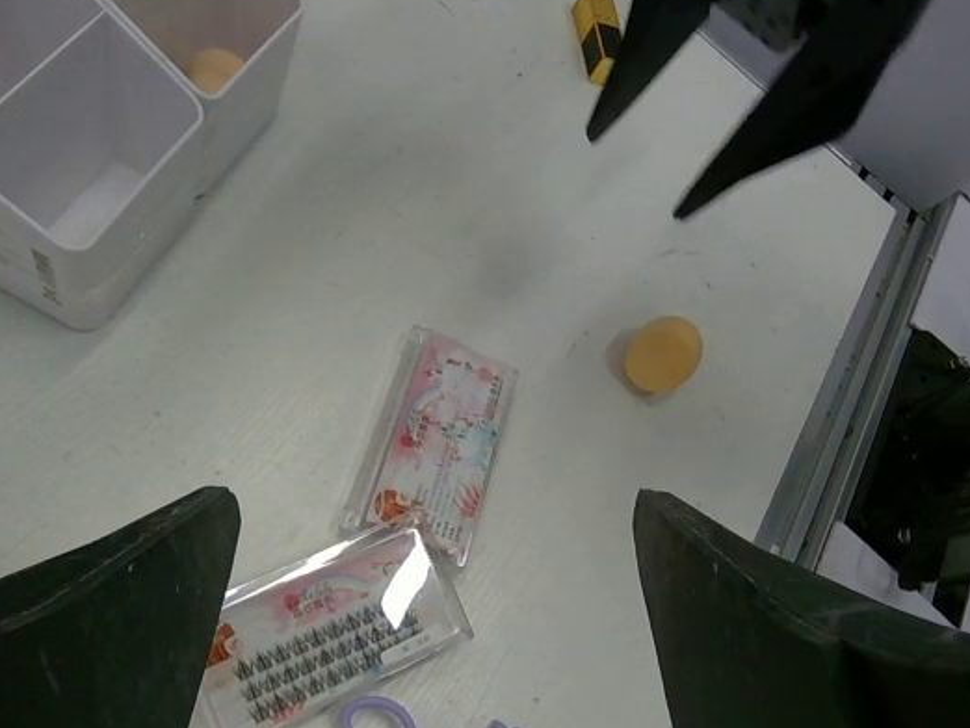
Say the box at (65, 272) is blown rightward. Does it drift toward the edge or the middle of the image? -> The middle
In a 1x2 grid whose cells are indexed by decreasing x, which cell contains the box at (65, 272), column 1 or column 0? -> Column 1
